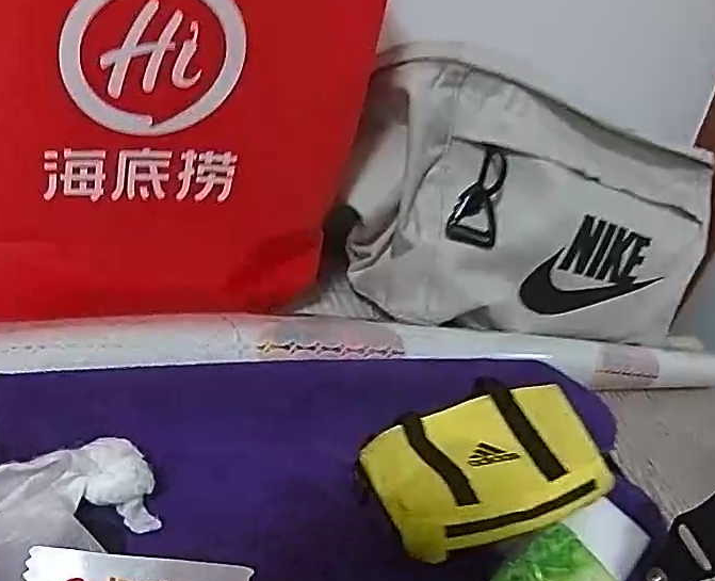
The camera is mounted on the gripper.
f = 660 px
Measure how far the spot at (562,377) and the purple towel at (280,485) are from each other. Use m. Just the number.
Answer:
0.195
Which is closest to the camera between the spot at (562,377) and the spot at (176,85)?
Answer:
spot at (176,85)
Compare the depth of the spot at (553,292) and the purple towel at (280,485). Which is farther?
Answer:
spot at (553,292)
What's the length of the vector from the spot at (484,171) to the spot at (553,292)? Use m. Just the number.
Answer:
0.094
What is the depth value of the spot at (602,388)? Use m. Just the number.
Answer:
0.456
